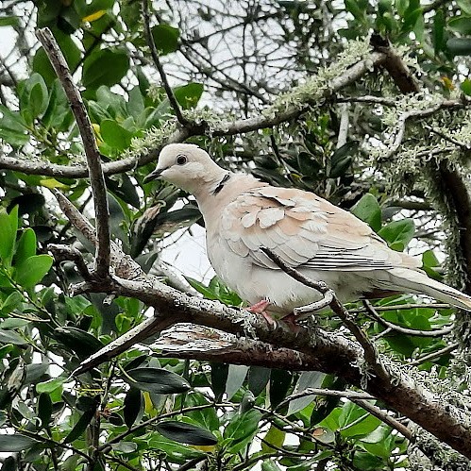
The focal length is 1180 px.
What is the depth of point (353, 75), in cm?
107.6
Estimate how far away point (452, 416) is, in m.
0.86
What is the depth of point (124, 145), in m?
1.09
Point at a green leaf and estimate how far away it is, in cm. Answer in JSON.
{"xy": [158, 380], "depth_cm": 92.6}
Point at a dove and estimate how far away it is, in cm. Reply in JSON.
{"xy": [291, 240], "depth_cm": 93.9}
